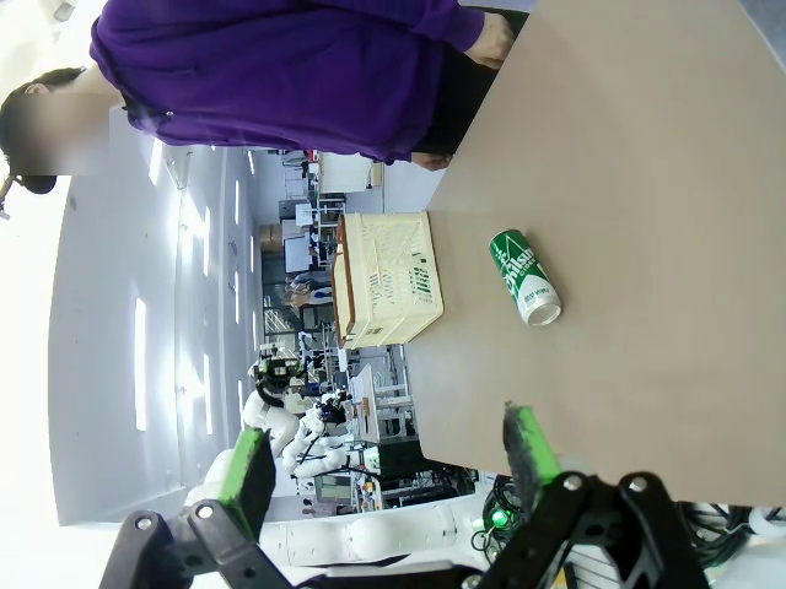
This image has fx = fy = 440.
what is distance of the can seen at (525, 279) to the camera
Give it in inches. Approximately 20.9 inches.
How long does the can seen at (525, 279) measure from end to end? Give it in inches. Around 5.4 inches, longest side.
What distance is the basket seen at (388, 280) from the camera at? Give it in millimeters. 957 millimeters.
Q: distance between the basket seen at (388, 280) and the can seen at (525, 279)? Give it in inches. Close to 18.1 inches.
